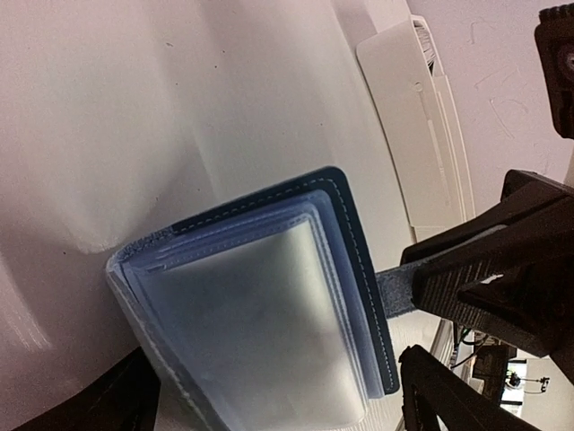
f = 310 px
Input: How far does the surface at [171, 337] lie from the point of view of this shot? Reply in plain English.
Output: From the viewpoint of this photo, the surface at [171, 337] is 78 millimetres away.
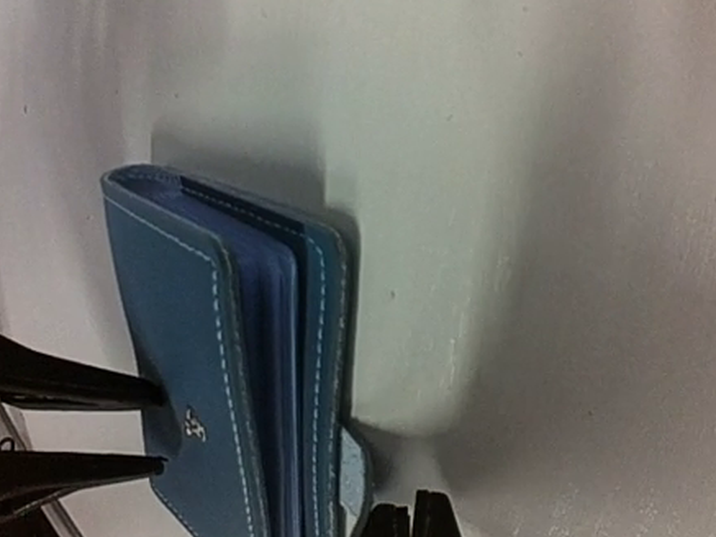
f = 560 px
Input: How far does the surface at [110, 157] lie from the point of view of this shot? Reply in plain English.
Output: From the viewpoint of this photo, the surface at [110, 157] is 170 millimetres away.
